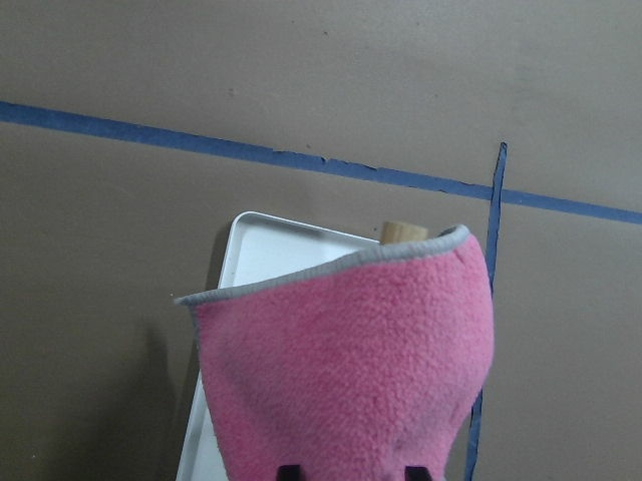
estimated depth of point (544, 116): 13.9 in
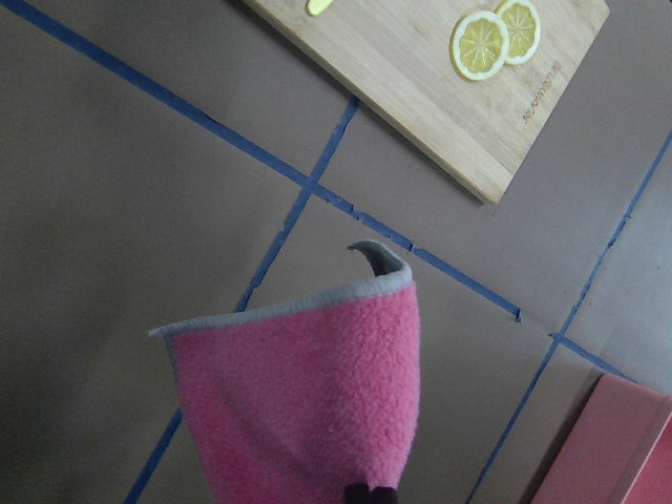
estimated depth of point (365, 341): 6.0 in
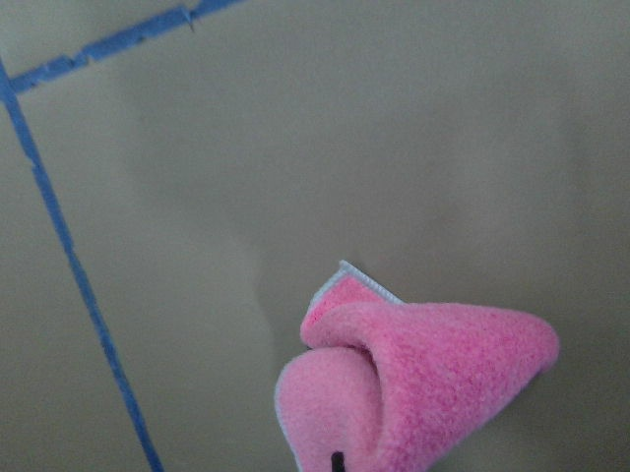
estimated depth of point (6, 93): 11.0 in
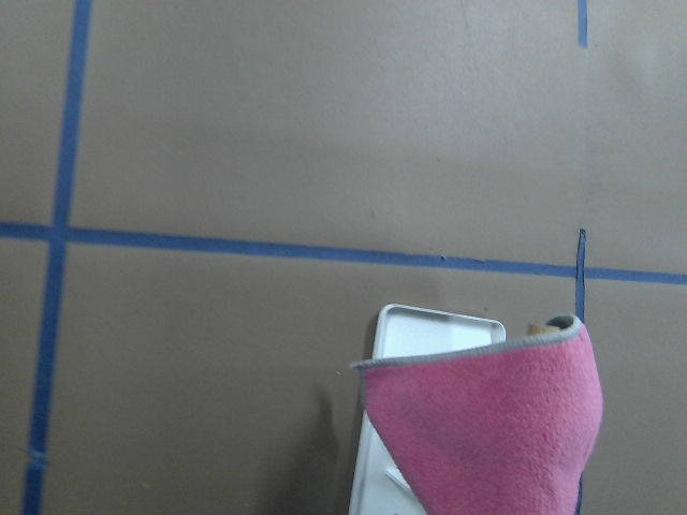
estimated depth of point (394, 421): 11.1 in
